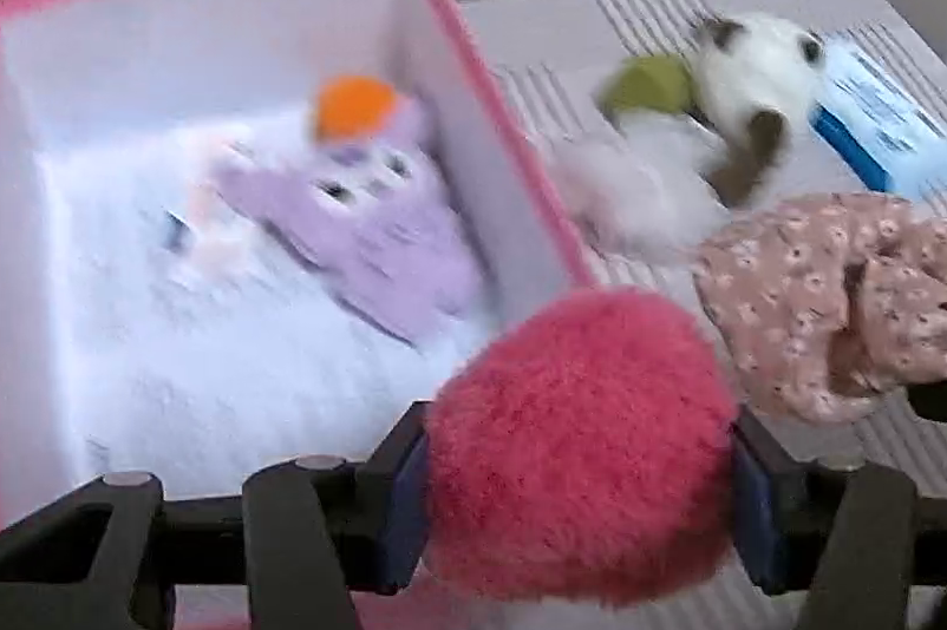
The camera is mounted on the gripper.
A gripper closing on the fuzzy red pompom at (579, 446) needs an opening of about 45 mm.
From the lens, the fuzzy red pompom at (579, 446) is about 125 mm away.
